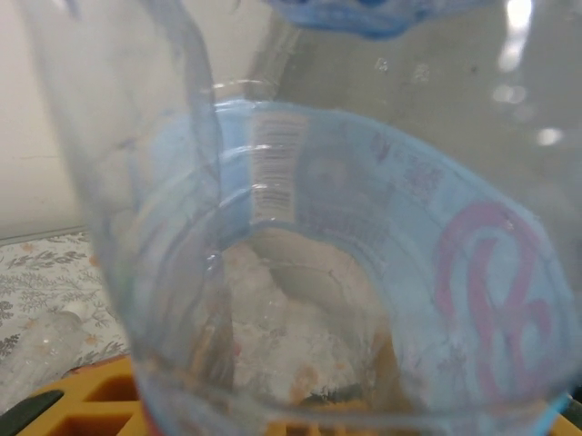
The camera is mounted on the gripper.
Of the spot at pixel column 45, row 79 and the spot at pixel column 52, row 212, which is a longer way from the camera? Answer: spot at pixel column 52, row 212
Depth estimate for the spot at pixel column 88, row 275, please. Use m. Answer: 0.579
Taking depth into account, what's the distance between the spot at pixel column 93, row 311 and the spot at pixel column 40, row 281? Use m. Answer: 0.092
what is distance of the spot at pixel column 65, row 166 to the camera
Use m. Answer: 0.608
